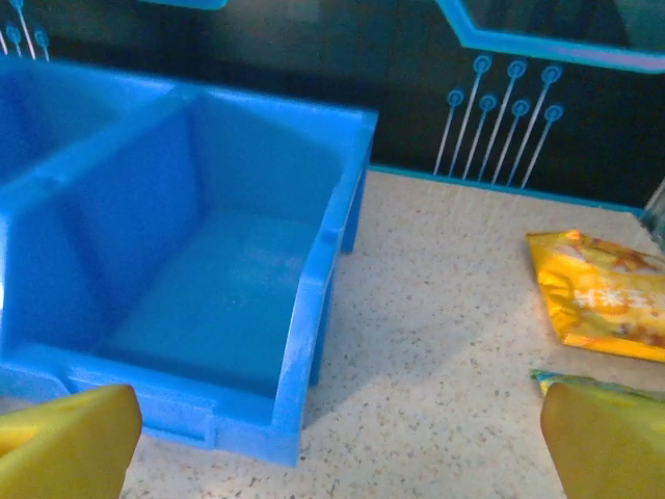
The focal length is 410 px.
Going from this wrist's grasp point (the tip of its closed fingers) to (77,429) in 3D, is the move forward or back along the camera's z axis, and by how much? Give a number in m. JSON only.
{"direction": "back", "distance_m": 0.021}

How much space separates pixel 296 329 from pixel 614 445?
114 mm

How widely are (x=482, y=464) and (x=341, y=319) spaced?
0.418ft

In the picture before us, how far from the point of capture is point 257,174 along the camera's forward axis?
1.206 feet

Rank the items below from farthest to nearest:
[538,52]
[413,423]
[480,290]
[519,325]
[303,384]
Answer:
1. [538,52]
2. [480,290]
3. [519,325]
4. [413,423]
5. [303,384]

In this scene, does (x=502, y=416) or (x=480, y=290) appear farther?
(x=480, y=290)

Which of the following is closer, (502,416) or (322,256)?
(322,256)

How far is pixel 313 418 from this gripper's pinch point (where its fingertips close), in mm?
156

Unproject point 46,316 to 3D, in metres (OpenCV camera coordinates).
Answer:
(-0.144, 0.031, 0.201)

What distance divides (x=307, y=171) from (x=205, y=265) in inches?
4.63

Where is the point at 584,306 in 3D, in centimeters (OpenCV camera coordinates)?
(19.5, 4.1, 31.5)

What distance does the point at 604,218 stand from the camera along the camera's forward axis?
453 mm

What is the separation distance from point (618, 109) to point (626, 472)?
500 millimetres

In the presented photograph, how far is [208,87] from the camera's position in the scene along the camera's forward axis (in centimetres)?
33.1

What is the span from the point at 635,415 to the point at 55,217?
0.235m

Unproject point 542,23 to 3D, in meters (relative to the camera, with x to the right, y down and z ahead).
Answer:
(0.213, -0.235, 0.411)

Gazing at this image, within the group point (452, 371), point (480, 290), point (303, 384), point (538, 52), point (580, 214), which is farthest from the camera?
point (580, 214)

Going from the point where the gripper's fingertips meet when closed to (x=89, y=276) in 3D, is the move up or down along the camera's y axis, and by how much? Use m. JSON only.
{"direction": "up", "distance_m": 0.022}

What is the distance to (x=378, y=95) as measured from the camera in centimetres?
47.6

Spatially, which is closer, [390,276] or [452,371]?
[452,371]

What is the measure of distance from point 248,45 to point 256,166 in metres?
0.192

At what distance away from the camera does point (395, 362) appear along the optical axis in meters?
0.273

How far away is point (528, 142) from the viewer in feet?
1.577

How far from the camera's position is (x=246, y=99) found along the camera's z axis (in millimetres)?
327

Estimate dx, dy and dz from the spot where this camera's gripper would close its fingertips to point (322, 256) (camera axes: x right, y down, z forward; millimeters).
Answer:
(-6, -33, 83)

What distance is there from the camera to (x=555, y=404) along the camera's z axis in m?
0.089

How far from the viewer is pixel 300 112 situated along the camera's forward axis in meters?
0.327
